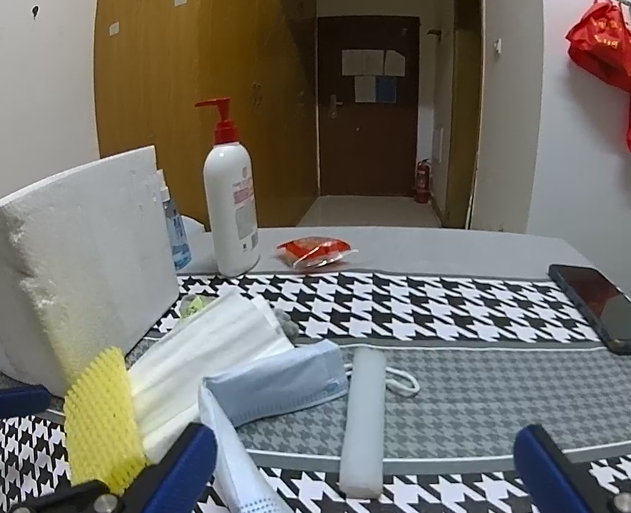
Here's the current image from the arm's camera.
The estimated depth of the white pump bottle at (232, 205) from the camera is 37 cm.
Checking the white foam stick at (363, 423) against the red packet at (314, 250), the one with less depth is the white foam stick.
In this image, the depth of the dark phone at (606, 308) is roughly 27 cm.
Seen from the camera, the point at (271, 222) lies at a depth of 238 cm.
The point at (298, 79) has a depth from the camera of 284 cm.
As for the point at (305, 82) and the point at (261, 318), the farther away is the point at (305, 82).
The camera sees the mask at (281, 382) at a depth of 20 cm.
